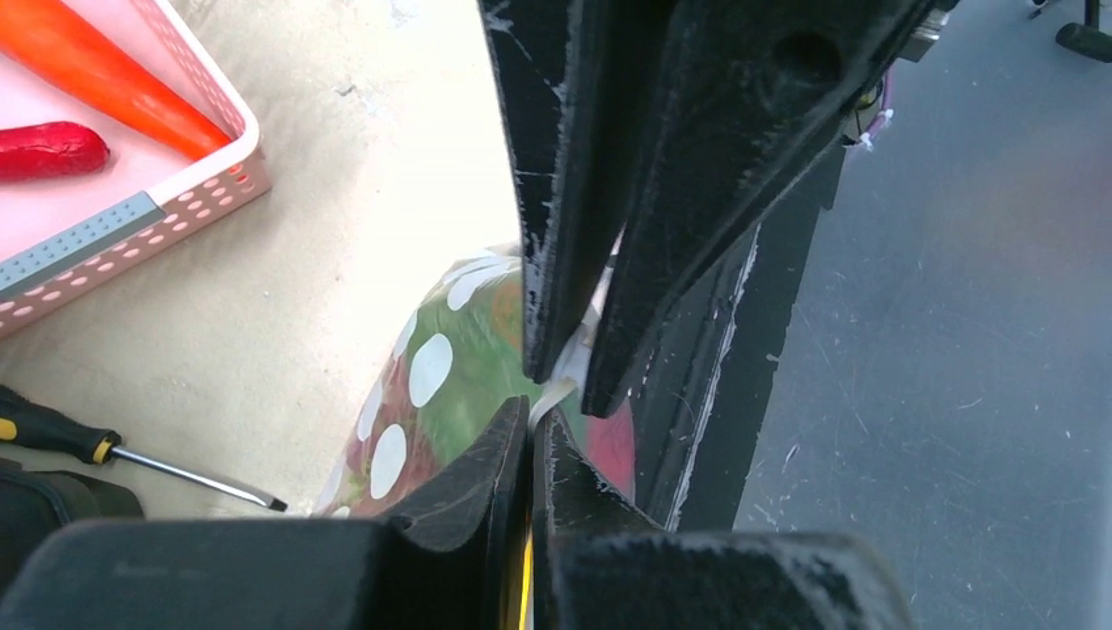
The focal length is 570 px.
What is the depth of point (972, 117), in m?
0.553
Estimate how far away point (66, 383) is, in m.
0.326
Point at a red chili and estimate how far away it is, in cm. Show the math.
Position in the image: (55, 150)
Edges: (50, 122), (56, 176)
Size in the image = √((56 - 50)² + (176 - 122)²) = 54 px
Physical size ≈ 3.0 cm
Depth = focal length × physical size / size in the image = 570 × 3.0 / 54 = 31.7 cm
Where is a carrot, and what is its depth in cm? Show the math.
Position in the image: (51, 42)
Edges: (93, 106), (125, 53)
Size in the image = √((125 - 93)² + (106 - 53)²) = 62 px
Physical size ≈ 3.7 cm
Depth = focal length × physical size / size in the image = 570 × 3.7 / 62 = 34.0 cm
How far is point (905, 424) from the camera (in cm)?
47.3
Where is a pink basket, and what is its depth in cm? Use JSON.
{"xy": [87, 226], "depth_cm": 27.0}
